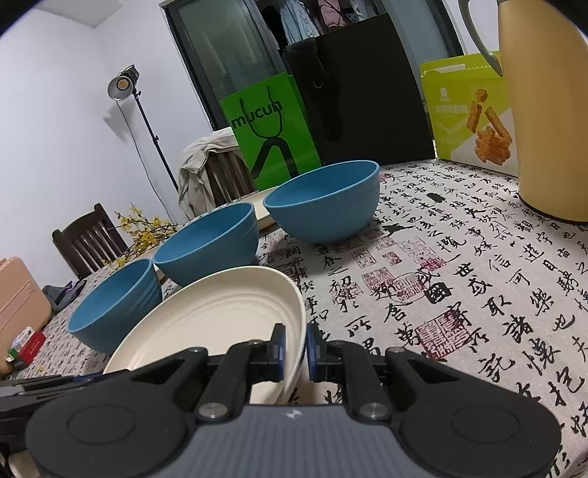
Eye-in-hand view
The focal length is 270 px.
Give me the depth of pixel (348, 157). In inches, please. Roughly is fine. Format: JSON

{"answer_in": 23}

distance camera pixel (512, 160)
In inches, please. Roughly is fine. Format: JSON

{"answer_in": 12}

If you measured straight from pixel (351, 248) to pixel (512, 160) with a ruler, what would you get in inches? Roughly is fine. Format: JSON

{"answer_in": 12}

